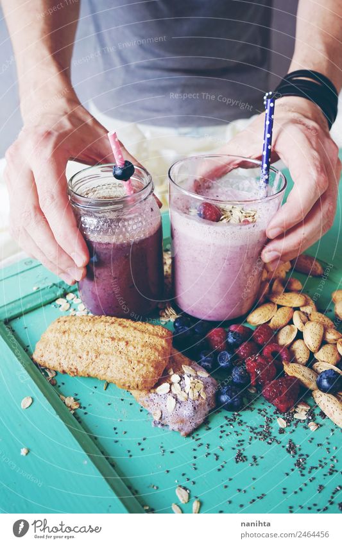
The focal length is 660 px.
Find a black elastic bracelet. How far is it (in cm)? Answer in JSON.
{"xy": [311, 91], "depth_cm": 56.8}
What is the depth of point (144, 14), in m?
0.65
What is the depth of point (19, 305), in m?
0.55
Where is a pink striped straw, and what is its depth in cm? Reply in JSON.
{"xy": [119, 159], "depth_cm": 47.0}
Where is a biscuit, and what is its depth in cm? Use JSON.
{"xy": [106, 349], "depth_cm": 47.0}
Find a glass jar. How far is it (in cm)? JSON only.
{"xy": [219, 233], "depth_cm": 47.6}
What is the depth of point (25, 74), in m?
0.56
